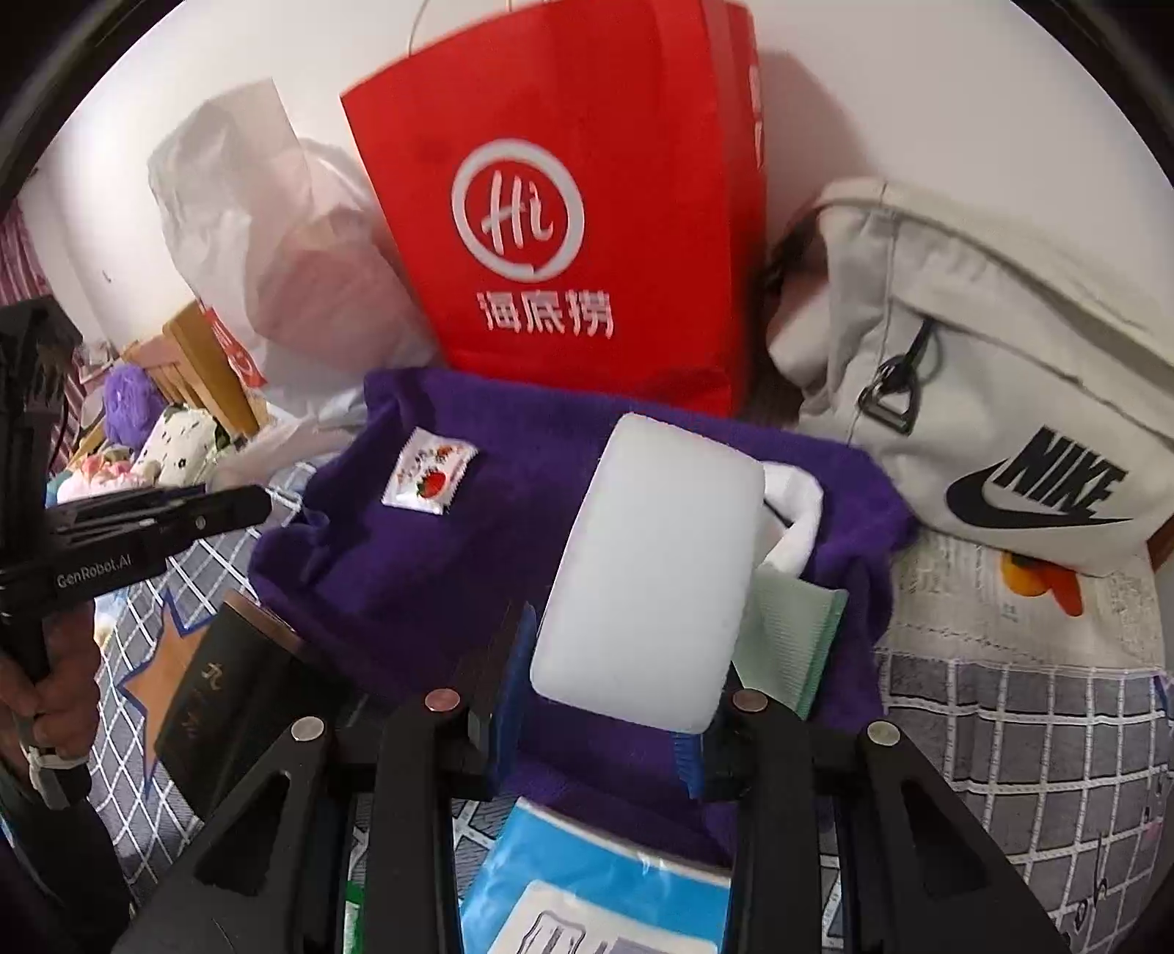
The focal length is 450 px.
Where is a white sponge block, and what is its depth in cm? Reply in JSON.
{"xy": [654, 566], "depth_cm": 7.6}
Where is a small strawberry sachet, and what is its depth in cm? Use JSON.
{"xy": [430, 481], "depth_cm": 29.0}
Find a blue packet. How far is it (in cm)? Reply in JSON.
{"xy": [602, 881], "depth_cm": 10.0}
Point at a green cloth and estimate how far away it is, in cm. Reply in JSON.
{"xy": [793, 646], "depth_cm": 16.4}
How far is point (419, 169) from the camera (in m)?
0.199
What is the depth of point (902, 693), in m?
0.163
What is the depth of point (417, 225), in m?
0.235
